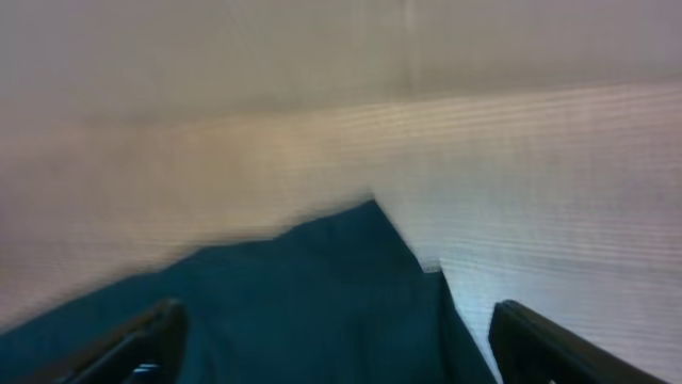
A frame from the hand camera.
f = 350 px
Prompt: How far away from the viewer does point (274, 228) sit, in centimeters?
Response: Its depth is about 31.8 cm.

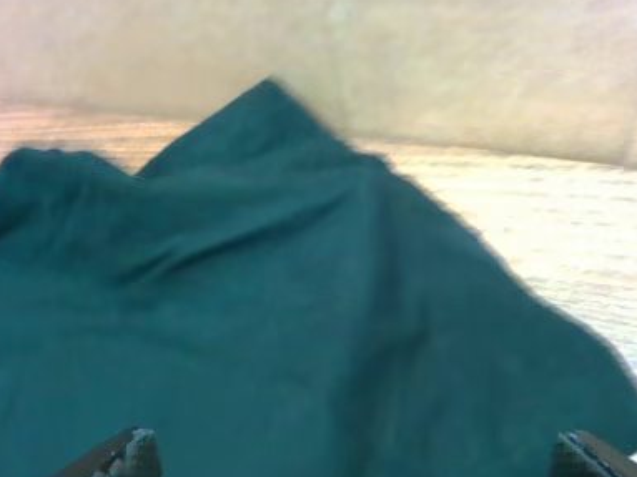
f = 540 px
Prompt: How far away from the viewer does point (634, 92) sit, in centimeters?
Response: Its depth is about 23.5 cm.

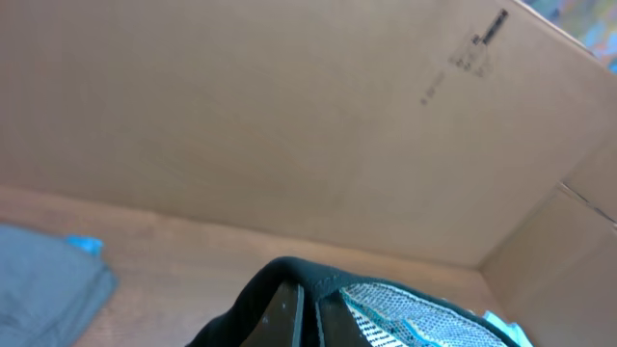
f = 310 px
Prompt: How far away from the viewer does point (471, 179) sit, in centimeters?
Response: Its depth is about 88.2 cm.

